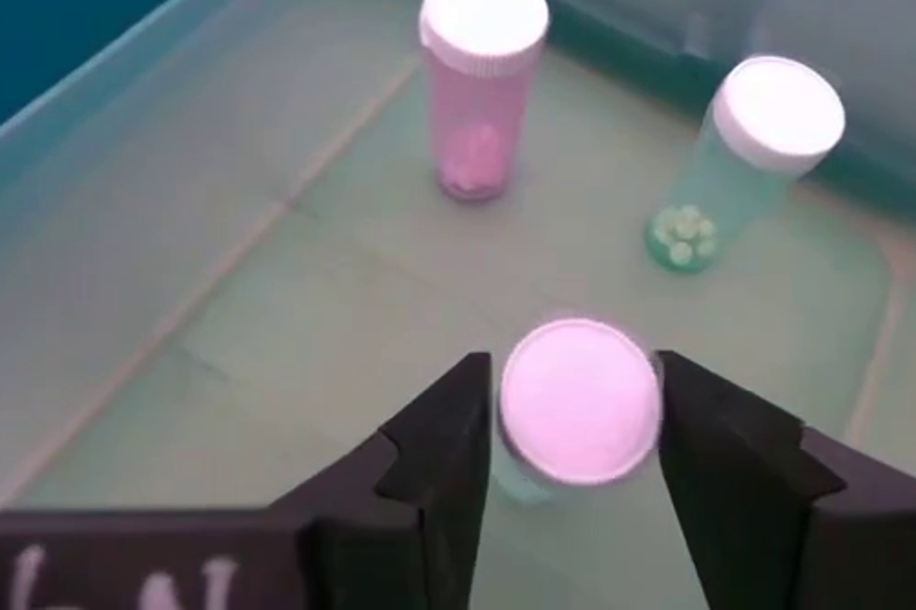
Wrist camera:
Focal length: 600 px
Horizontally, the small bottle at 772,126 is offset from the gripper to the right.
Lining the jaws up with the white cap at 484,6 requires a translation of 19 mm left and 66 mm up.
The approach depth from the fingertips to the small bottle at 772,126 is about 31 mm.
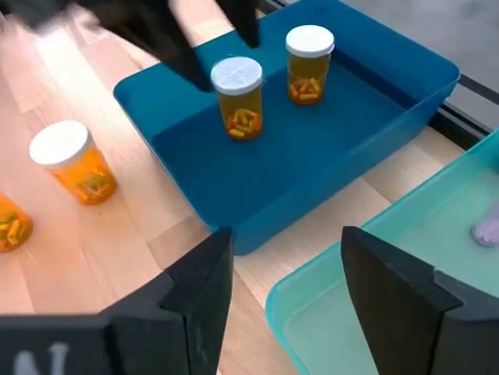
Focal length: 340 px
Horizontally, the blue tray at 254,182 is offset from the gripper to the left.
The approach depth from the fingertips to the blue tray at 254,182 is about 198 mm.
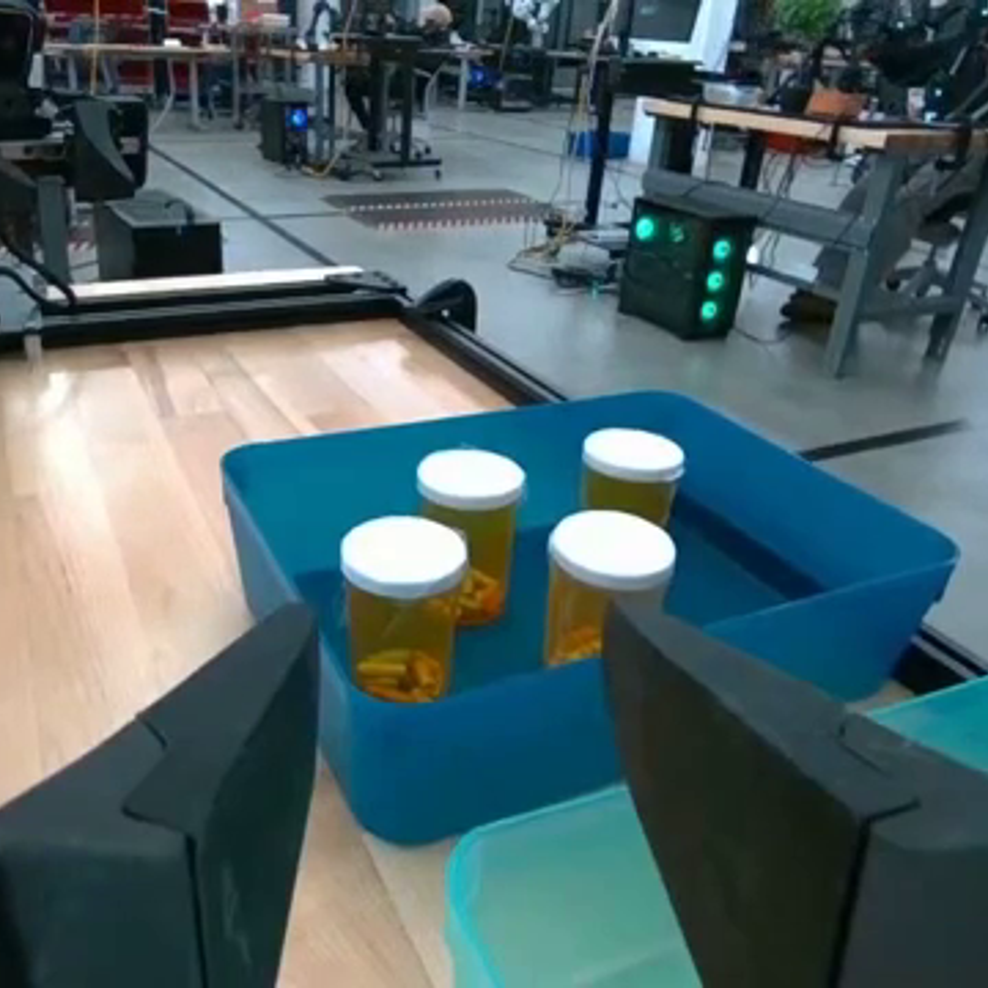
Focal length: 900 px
Horizontally, the blue tray at 525,736 is offset from the gripper to the right.
The approach depth from the fingertips to the small bottle at 470,481 is about 255 mm.
